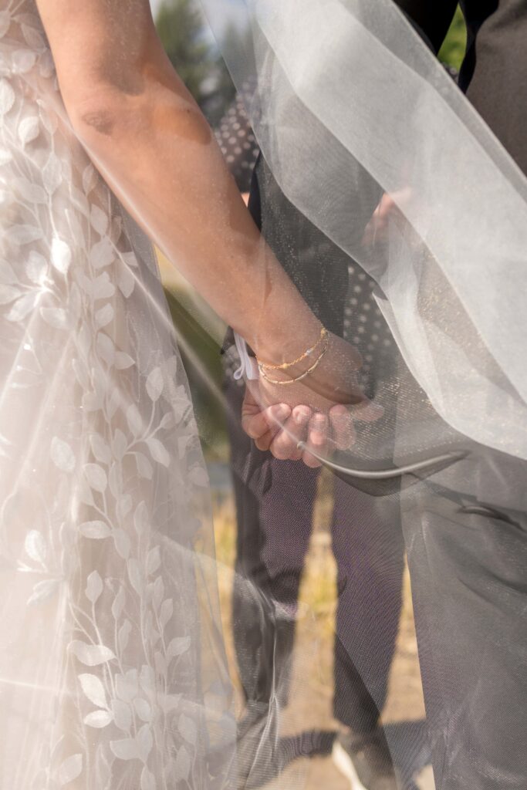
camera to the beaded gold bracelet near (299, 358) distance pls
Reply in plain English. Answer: 0.916 m from the camera.
